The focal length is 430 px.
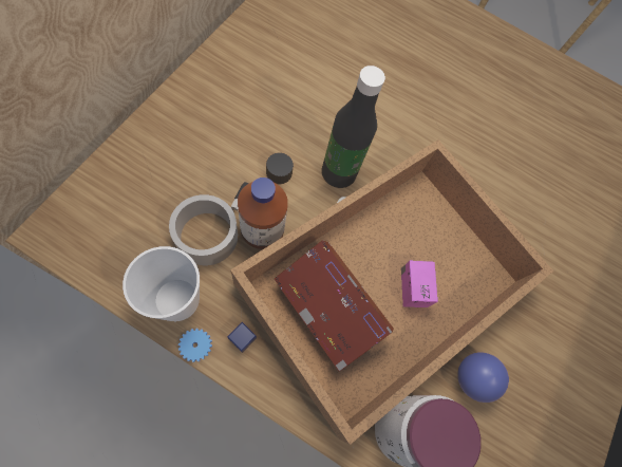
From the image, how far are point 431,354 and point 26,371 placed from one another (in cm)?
108.0

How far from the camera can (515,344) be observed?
0.653m

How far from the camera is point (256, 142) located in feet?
2.393

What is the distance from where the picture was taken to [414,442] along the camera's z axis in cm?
45.3

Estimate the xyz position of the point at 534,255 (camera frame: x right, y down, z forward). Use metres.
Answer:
(0.327, 0.032, 0.627)

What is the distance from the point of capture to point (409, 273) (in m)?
0.632

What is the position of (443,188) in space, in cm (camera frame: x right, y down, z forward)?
(22.0, -7.4, 71.8)

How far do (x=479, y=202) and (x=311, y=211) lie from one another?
0.857ft

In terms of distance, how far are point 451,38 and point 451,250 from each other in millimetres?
452

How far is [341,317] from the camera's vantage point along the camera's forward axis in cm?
58.0

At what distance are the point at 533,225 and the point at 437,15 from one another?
0.471 meters

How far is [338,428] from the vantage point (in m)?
0.518

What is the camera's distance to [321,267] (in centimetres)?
59.4

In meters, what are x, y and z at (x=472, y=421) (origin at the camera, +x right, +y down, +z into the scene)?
(0.176, 0.205, 0.467)

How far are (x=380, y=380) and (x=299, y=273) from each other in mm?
192

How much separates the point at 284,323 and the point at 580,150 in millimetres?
635

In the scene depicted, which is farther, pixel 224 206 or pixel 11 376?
pixel 11 376

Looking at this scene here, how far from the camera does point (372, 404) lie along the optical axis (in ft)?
1.883

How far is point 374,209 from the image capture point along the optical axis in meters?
0.705
